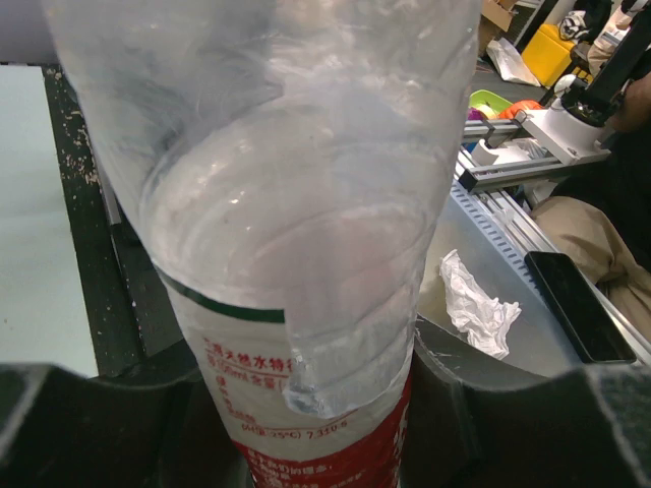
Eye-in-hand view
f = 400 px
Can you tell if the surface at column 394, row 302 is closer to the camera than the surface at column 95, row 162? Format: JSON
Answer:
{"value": true}
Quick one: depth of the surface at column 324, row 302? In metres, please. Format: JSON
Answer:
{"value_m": 0.061}
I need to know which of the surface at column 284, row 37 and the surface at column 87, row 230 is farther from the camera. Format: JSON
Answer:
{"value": "surface at column 87, row 230"}
